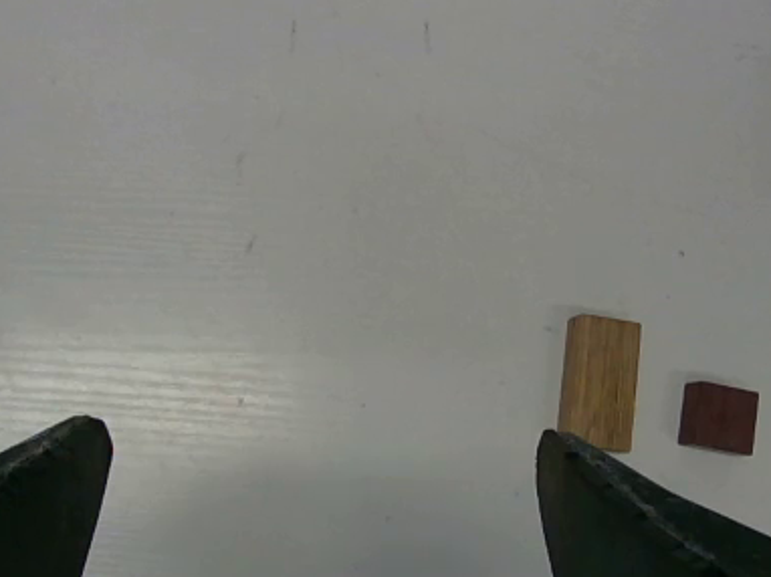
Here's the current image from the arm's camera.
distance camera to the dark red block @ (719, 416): 36 cm
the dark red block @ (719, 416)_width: 3 cm
